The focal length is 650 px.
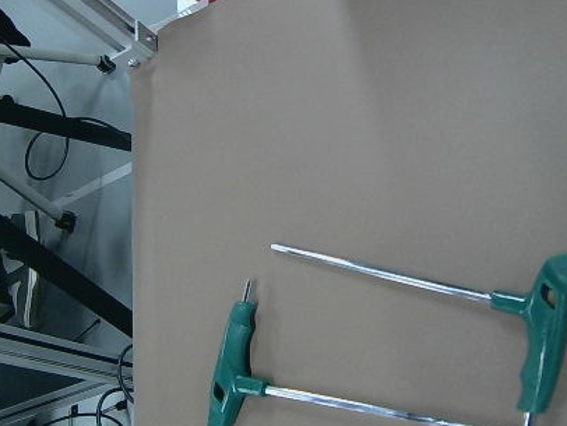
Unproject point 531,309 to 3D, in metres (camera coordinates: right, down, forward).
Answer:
(0.127, 0.049, 0.333)

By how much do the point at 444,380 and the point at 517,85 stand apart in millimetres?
183

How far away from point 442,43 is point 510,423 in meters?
0.245

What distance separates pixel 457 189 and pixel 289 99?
0.526 ft

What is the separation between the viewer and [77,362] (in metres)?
1.223

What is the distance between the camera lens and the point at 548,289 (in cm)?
33.6

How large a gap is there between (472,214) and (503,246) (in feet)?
0.090

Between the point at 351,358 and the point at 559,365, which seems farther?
the point at 351,358

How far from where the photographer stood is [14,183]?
5.509 ft

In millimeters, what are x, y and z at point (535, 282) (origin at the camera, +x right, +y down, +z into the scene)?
(131, 36, 337)

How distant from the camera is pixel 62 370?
3.952 feet

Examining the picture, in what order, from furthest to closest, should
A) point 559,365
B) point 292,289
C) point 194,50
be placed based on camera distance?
point 194,50 > point 292,289 > point 559,365

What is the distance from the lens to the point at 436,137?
41.3cm

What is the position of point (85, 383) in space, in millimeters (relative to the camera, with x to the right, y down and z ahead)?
(-424, 365, 1443)

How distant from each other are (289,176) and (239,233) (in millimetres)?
55

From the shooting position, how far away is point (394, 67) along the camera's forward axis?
451mm

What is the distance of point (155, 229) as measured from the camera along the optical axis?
0.523 metres

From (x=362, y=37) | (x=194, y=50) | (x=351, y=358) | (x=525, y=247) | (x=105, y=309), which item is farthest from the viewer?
(x=105, y=309)

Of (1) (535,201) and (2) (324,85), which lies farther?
(2) (324,85)

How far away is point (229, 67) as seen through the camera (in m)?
0.543

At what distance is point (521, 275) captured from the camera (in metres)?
0.354

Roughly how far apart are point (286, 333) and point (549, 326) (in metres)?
0.165
